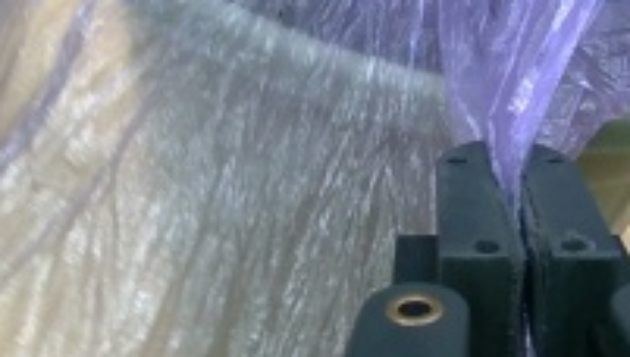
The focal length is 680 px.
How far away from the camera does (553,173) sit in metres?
0.09

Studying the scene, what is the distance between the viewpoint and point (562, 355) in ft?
0.25

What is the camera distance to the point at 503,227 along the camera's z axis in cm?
8.1

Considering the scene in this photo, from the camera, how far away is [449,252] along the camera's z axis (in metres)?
0.08

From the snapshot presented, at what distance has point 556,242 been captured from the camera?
0.08 m

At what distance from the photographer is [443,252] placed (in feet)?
0.25

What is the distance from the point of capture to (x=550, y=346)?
0.254 ft

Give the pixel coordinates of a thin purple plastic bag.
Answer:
(167,129)

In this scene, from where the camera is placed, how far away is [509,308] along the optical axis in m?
0.08
